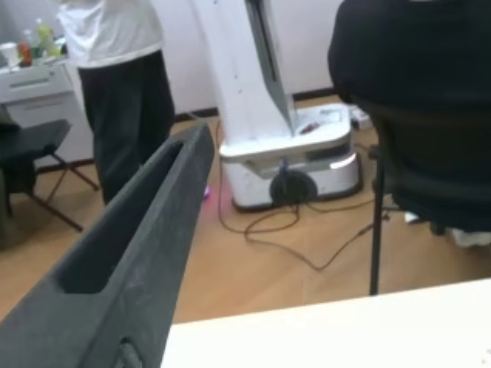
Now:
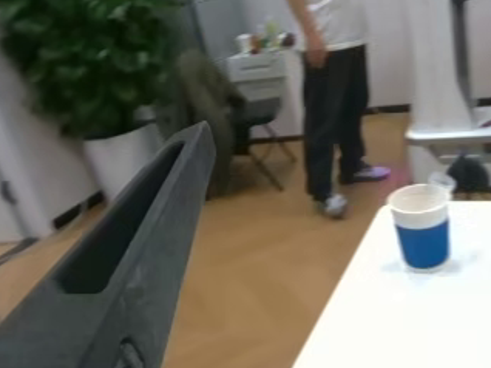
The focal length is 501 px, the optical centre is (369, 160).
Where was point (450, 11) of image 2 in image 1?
[247, 11]
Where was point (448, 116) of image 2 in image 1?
[263, 126]
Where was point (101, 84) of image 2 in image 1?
out of view
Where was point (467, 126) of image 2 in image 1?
[285, 134]
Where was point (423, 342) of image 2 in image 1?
out of view
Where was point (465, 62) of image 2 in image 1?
[273, 66]
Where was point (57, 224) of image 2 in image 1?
out of view
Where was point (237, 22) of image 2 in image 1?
out of view
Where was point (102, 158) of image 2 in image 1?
out of view
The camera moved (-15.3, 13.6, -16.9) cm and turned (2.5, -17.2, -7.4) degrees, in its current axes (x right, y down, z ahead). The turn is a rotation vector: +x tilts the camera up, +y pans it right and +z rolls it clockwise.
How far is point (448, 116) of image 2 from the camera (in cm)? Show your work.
In image 1: (263, 126)
Lens distortion: small
Without the rotation = (263, 126) rotated by (-2.5, 17.2, 7.4) degrees = (418, 145)
Disparity in x = 418 - 448 = -30 px
Pixels from centre = 418 - 369 = 49 px
Depth = (focal length × move right - pixels from centre × move ahead) / disparity = (501 × (-15.3) - 49 × (-16.9)) / (-30) = (-7665.3 - (-828.1)) / (-30) = -6837.2 / (-30) = 227.9 cm
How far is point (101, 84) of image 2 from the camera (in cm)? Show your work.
In image 1: out of view, so can't triangulate
Estimated depth ≈ 250.1 cm
